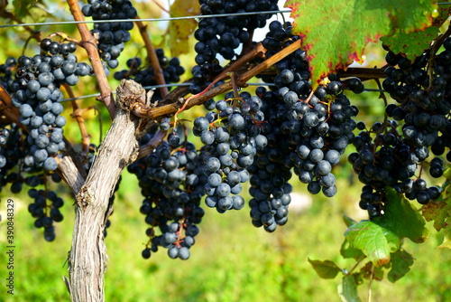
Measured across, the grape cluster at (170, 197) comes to 0.072m.
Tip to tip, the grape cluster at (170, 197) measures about 0.143m.
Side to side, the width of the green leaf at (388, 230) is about 0.076m.
